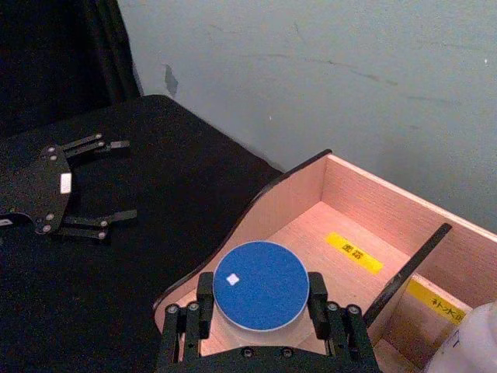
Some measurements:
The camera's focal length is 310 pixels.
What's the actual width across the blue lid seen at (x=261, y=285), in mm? 47
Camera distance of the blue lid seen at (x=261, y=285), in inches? 5.8
